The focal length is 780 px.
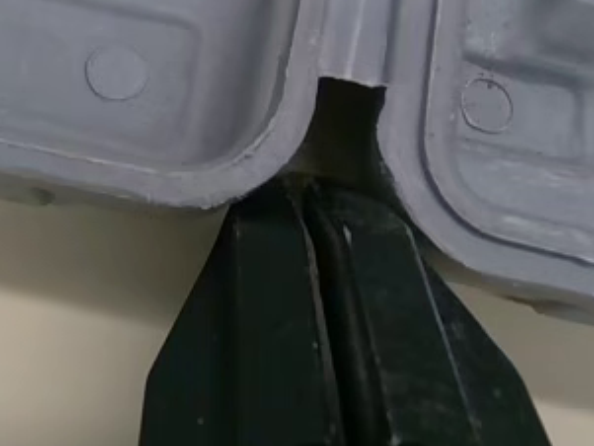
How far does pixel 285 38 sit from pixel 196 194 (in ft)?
0.07

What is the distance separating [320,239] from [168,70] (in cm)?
3.5

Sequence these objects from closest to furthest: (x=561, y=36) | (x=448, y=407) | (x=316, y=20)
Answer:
(x=448, y=407), (x=316, y=20), (x=561, y=36)

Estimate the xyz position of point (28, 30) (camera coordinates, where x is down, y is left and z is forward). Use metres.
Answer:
(-0.025, 0.035, 0.095)

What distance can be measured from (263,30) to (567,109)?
45mm

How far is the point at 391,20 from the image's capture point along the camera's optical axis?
0.09 meters

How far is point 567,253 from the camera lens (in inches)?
3.30

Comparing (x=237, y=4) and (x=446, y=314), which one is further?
(x=237, y=4)

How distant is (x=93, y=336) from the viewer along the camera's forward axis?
9.9cm

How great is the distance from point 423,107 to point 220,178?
2.4cm

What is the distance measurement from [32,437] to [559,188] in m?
0.07

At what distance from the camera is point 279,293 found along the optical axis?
2.65 inches

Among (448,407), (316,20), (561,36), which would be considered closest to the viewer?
(448,407)

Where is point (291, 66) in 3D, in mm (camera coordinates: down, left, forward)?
(-16, 1, 81)

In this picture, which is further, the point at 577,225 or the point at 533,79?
the point at 533,79

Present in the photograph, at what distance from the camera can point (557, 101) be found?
10.9cm

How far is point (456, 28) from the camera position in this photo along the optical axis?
89 millimetres

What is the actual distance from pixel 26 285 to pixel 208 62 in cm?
3.7

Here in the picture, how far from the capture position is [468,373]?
0.07 meters

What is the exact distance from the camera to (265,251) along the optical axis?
71 mm

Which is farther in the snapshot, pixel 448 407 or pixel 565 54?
pixel 565 54

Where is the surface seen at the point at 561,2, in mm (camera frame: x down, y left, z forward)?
(-30, -36, 105)

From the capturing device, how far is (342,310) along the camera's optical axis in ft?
0.22
